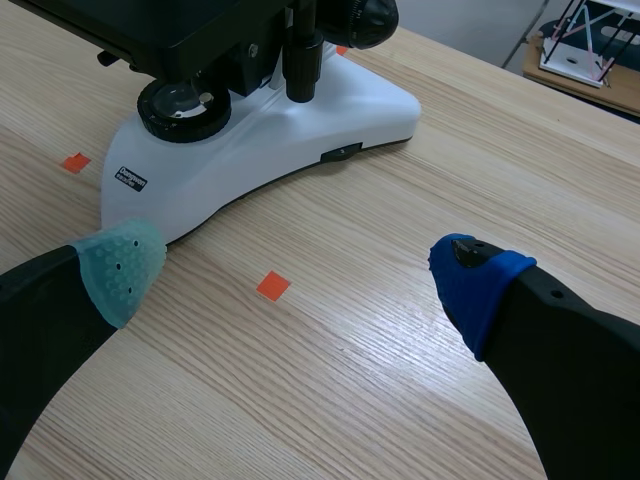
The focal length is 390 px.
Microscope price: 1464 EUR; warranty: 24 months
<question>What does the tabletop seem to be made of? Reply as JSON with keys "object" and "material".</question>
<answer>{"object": "tabletop", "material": "wood or wood laminate"}</answer>
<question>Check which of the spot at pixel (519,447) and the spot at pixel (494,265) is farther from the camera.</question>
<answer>the spot at pixel (519,447)</answer>
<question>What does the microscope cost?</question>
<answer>The microscope costs 1464 EUR.</answer>
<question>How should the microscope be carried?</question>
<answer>Hold it upright with one support on its arm and another under its base.</answer>
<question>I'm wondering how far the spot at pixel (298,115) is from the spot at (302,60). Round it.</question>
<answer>7 centimetres</answer>
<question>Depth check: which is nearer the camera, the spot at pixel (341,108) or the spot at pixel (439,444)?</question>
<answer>the spot at pixel (439,444)</answer>
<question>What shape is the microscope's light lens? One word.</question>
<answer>Round</answer>
